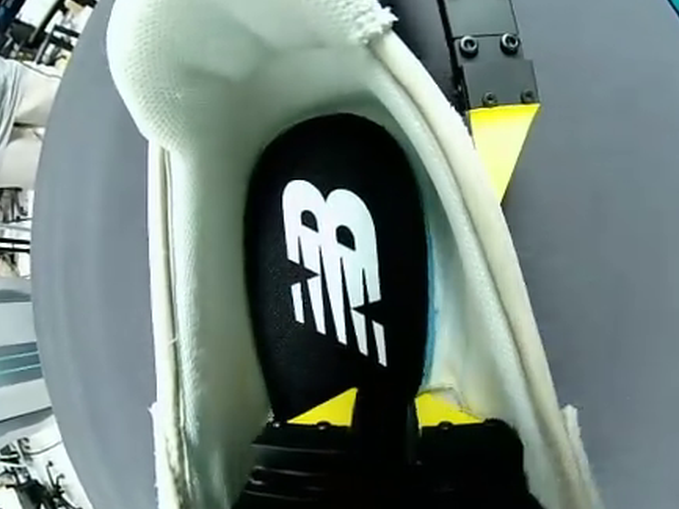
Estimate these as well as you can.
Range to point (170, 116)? 2.3 inches
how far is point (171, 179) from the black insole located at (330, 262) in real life 2.0 inches
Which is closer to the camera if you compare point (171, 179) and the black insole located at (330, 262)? point (171, 179)
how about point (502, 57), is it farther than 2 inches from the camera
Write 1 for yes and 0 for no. 1
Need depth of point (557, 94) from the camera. 4.3 inches
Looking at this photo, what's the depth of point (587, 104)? 4.1 inches
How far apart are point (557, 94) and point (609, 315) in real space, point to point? 3.9 inches
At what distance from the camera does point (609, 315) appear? 3.9 inches
